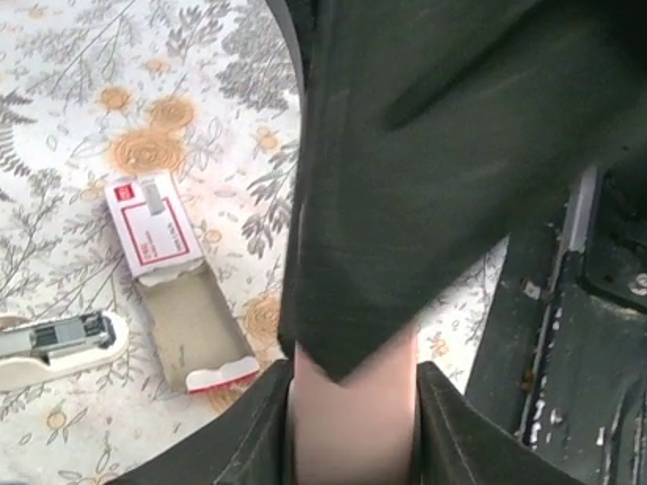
point (x=131, y=222) observed depth:
348 mm
point (x=490, y=347) observed depth:
347 mm
point (x=104, y=207) observed depth:
368 mm
point (x=187, y=173) observed depth:
395 mm
